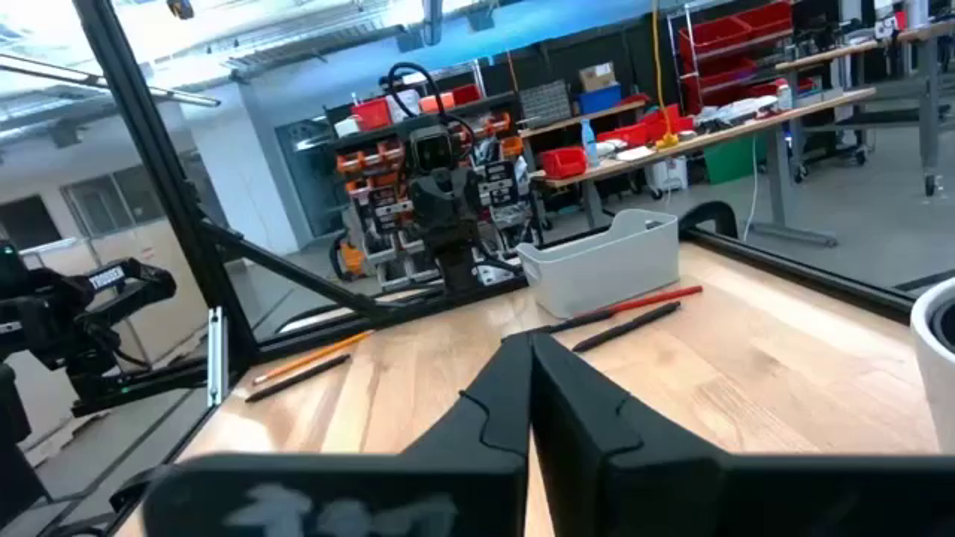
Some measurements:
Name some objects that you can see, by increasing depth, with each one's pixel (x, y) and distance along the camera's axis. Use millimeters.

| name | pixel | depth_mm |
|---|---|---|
| white plastic bin | [639, 252] | 601 |
| red plastic bin | [373, 114] | 2264 |
| red plastic bin | [561, 163] | 2334 |
| red plastic bin | [634, 136] | 2590 |
| green plastic bin | [731, 160] | 4151 |
| blue plastic bin | [608, 97] | 4156 |
| red plastic bin | [712, 38] | 4246 |
| red plastic bin | [718, 75] | 4275 |
| cardboard box | [594, 78] | 4294 |
| white plastic bin | [670, 173] | 4443 |

